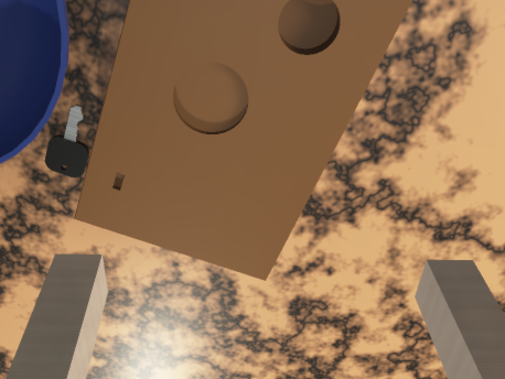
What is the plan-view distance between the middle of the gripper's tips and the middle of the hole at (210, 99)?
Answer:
1.2 inches
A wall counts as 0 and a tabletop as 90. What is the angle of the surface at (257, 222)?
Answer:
90 degrees
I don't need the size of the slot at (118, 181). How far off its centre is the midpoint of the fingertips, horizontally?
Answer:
4.0 inches
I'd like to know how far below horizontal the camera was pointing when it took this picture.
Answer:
61 degrees
